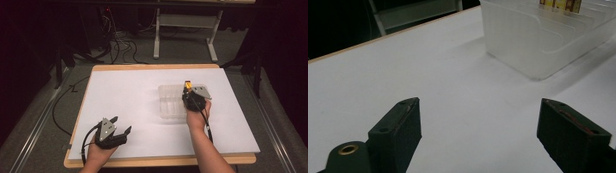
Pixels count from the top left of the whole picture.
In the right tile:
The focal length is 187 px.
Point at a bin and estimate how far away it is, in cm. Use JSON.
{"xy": [539, 44], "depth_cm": 22.7}
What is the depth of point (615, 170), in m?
0.06
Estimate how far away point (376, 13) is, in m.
1.49
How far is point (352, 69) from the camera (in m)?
0.35
